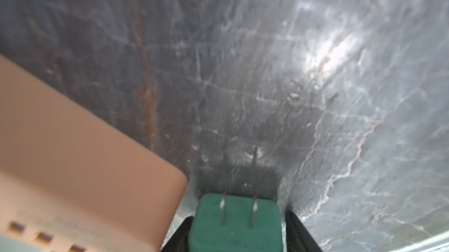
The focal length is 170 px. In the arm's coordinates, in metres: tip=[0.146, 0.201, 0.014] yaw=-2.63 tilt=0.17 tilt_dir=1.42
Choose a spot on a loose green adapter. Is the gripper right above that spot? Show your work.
Loose green adapter: at (235, 238)
Spot straight below the gripper: (240, 230)
Offset right in the image ≈ -0.001 m
Offset up in the image ≈ 0.019 m (measured parallel to the ground, though from here the point appears below the landing spot)
Image right, in the arm's axes = (cos(yaw), sin(yaw)) = (cos(-2.63), sin(-2.63)) = (-0.872, -0.490)
Image up, in the arm's axes = (-sin(yaw), cos(yaw)) = (0.490, -0.872)
Move = offset right * image right + offset up * image up = -0.001 * (-0.872, -0.490) + 0.019 * (0.490, -0.872) = (0.010, -0.016) m
Goal = tip + move = (0.146, 0.201) + (0.010, -0.016) = (0.156, 0.185) m
Distance to move = sqrt(0.010^2 + (-0.016)^2) = 0.019 m
Lined up (within 0.02 m)? 0.019 < 0.02, so yes
